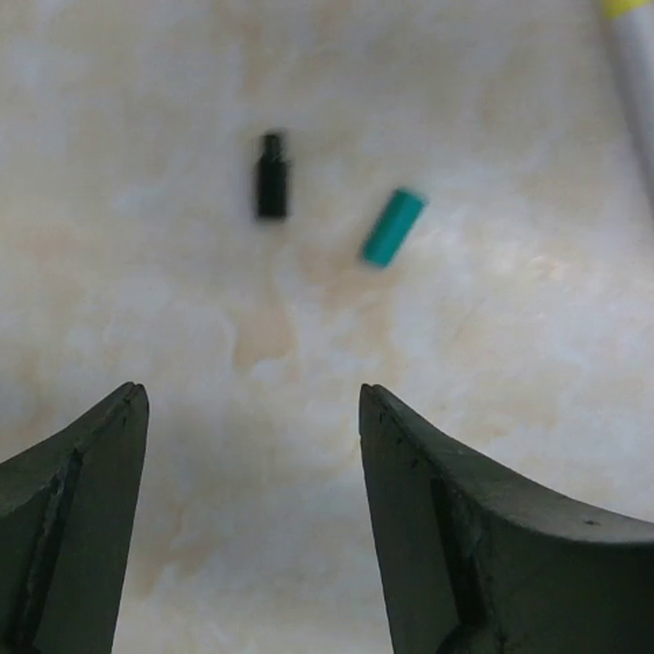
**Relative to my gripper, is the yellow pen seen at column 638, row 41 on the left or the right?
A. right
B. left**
A. right

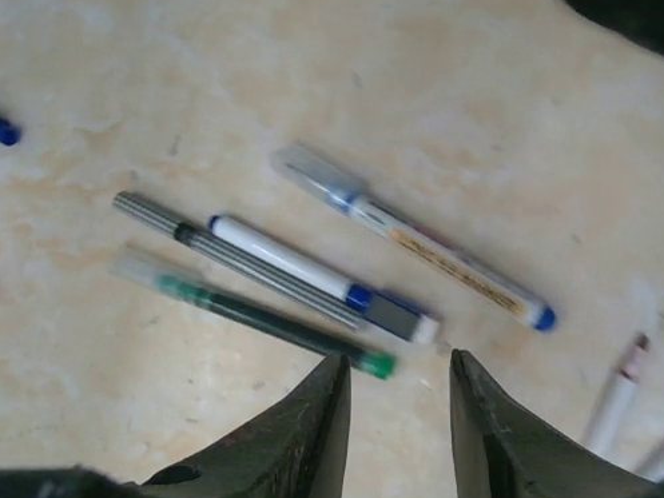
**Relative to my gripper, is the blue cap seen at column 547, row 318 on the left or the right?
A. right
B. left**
A. right

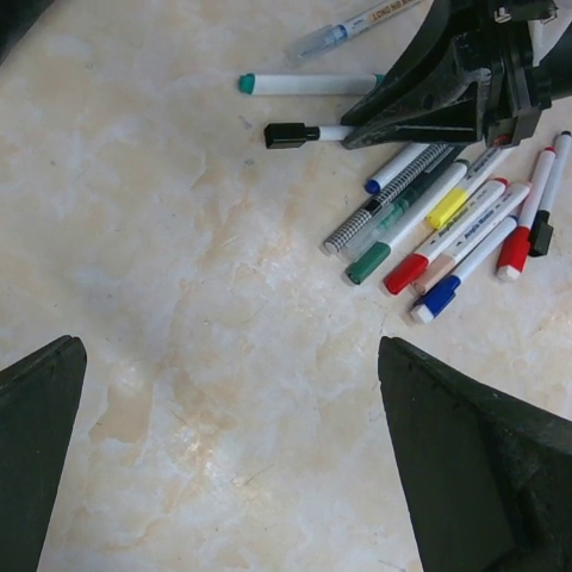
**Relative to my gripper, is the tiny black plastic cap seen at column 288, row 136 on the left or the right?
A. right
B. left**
A. right

